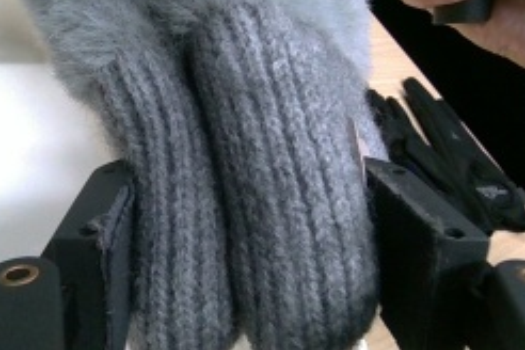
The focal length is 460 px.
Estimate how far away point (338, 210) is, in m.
0.080
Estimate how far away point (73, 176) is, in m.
0.260
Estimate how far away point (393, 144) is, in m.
0.465
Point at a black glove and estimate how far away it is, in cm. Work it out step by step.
Location: (500, 195)
Edges: (409, 80), (523, 229)
Span in the image = sqrt((523 - 409)^2 + (229 - 80)^2) = 188 px
True span: about 21.6 cm
Depth = focal length * true span / span in the image = 460 * 21.6 / 188 = 52.9 cm
